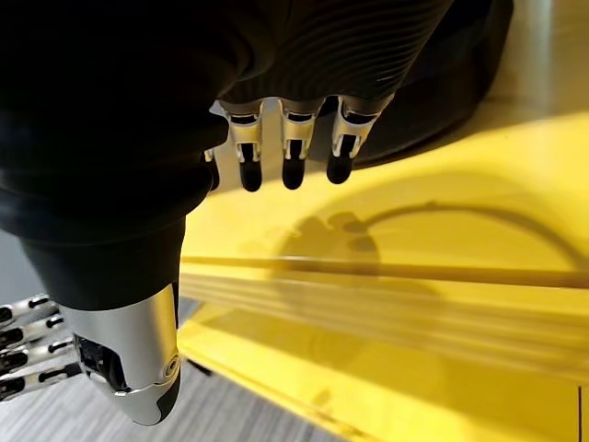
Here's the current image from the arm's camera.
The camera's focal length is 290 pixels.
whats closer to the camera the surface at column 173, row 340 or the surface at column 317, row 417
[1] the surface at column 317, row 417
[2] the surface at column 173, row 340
[2] the surface at column 173, row 340
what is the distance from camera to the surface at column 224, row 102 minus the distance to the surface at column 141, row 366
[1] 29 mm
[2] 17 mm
[1] 29 mm
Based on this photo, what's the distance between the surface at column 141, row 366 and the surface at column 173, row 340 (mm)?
10 mm
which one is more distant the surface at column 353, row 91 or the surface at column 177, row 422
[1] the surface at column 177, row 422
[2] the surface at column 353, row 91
[1] the surface at column 177, row 422
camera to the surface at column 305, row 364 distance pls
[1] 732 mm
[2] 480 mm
[2] 480 mm
